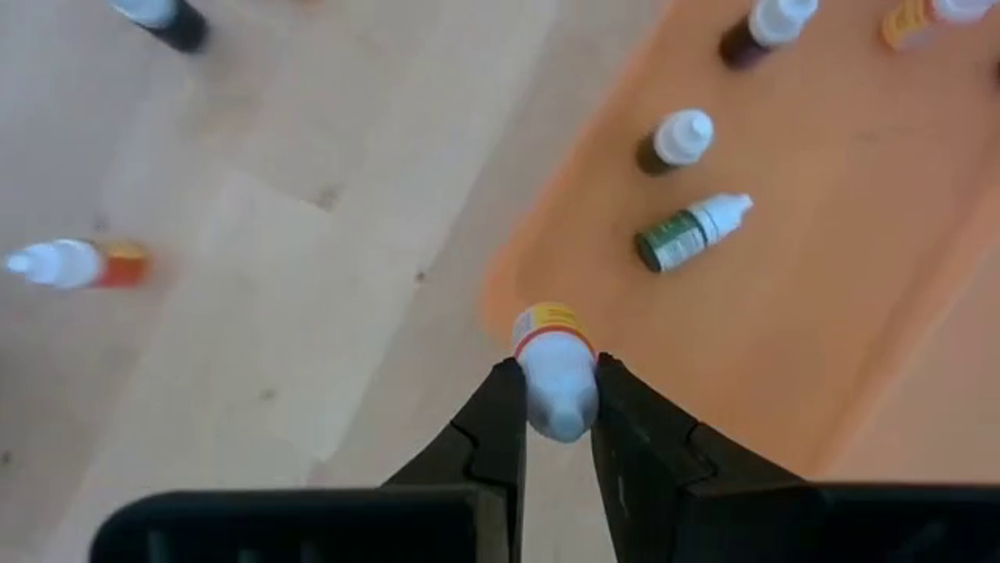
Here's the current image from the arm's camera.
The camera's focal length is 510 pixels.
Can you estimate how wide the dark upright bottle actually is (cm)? 2.0
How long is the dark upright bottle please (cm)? 3.4
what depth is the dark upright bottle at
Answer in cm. 19.8
